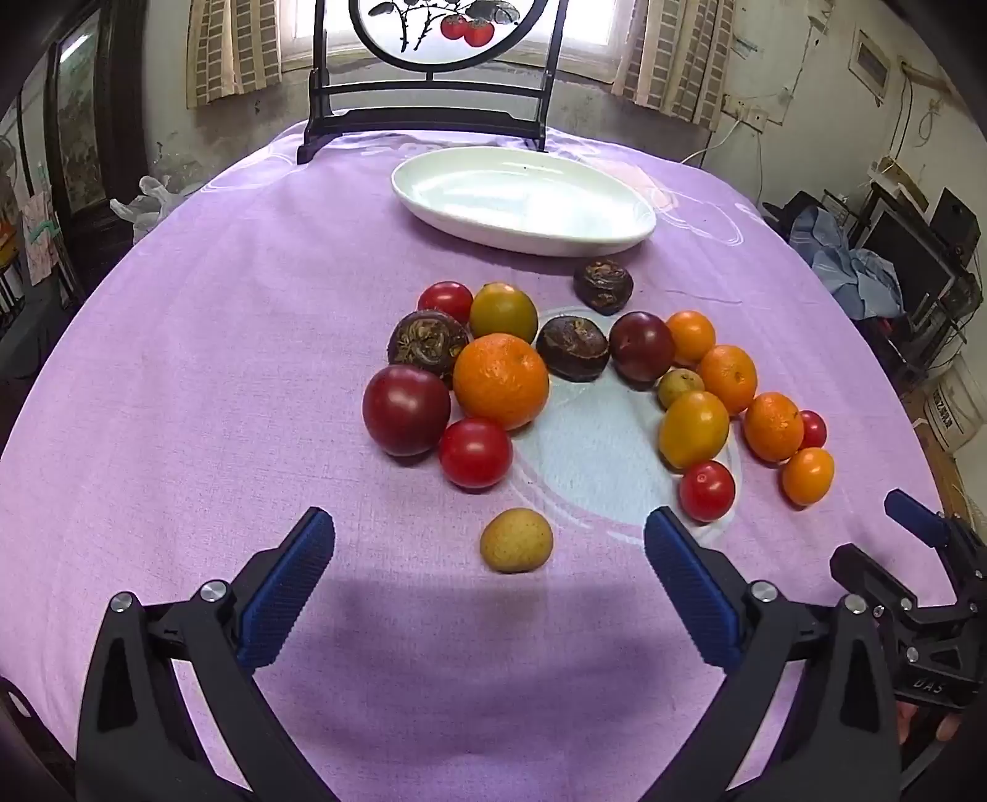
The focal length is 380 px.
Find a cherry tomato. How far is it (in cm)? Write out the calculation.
Pixel: (474, 446)
Edges: (439, 453), (512, 453)
Span in the image = 512 − 439 = 73 px
True span ≈ 3.0 cm
Distance = focal length × true span ÷ span in the image = 380 × 3.0 ÷ 73 = 15.6 cm
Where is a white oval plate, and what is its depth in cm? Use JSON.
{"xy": [525, 202], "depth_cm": 34.7}
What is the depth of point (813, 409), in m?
0.227
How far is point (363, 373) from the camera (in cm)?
19.7
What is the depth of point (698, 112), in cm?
70.3
